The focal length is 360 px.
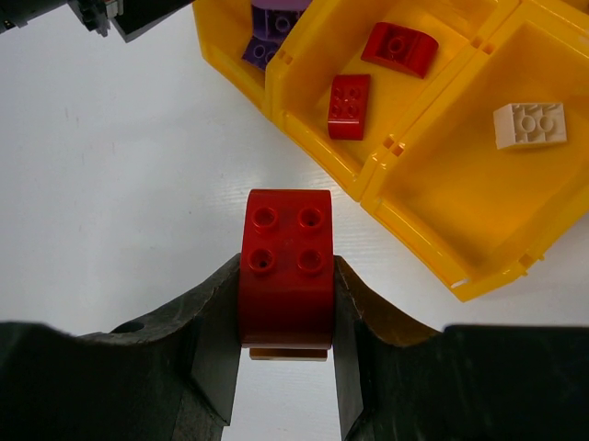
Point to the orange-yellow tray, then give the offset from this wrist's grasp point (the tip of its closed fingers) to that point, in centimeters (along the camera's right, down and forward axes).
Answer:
[419,229], offset (10.0, -1.0, 14.2)

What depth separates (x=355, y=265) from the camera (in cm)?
35.7

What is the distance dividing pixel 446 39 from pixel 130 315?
19.28 inches

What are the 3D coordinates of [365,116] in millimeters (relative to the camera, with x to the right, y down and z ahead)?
(61, -99, 348)

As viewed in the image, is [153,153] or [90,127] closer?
[153,153]

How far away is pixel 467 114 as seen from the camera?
11.81 inches

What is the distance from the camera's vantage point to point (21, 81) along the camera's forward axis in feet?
1.890

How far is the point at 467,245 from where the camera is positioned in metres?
0.313

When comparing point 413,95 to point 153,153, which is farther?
point 153,153

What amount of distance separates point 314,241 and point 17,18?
235 millimetres

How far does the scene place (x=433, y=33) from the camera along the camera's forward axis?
0.323m

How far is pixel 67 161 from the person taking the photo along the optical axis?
1.742 feet

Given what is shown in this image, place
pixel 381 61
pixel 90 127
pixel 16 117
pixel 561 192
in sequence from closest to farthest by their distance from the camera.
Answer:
pixel 561 192 < pixel 381 61 < pixel 90 127 < pixel 16 117

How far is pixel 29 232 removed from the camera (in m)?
0.569

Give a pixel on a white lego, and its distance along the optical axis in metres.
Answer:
[528,125], 0.276 metres

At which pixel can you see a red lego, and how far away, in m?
[286, 234], 0.128 m

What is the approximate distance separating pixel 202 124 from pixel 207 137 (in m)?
0.018

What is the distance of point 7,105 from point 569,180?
78.0 cm

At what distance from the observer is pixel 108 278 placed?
1.636ft

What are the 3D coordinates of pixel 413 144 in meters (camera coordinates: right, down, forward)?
(0.080, -0.053, 0.260)
